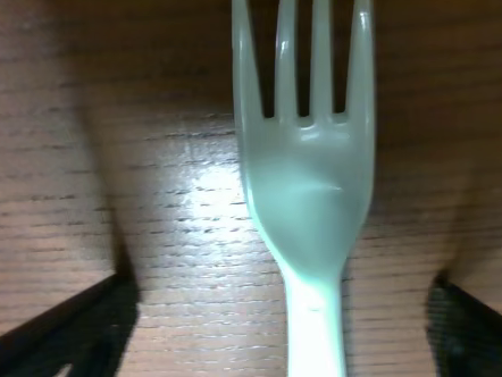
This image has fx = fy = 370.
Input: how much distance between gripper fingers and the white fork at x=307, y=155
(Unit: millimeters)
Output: 45 millimeters
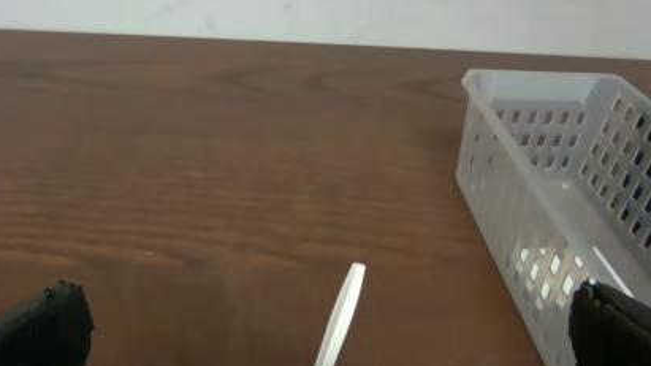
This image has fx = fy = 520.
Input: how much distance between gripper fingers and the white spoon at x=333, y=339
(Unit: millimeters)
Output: 204 millimeters
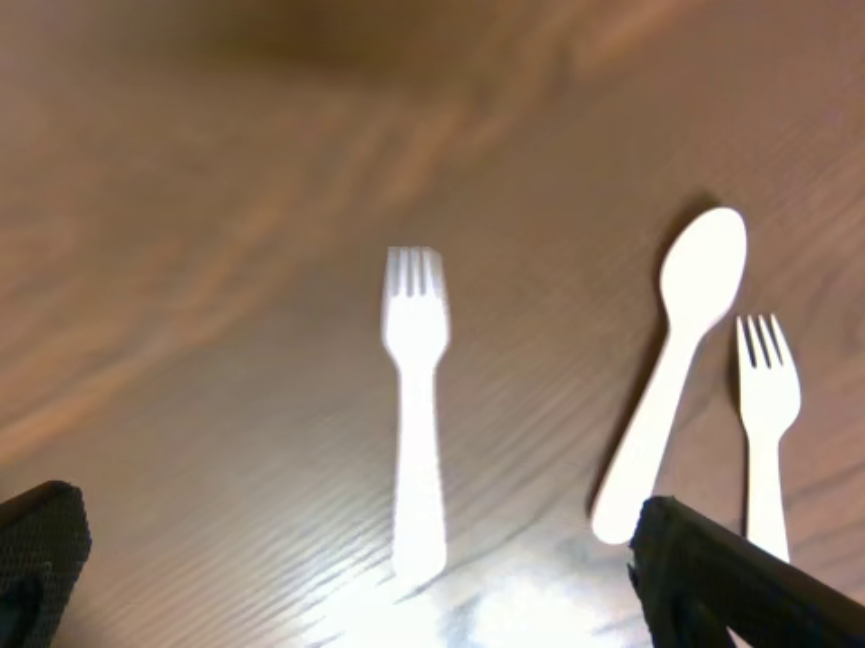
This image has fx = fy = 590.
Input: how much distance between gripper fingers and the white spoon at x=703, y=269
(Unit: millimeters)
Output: 235 millimeters
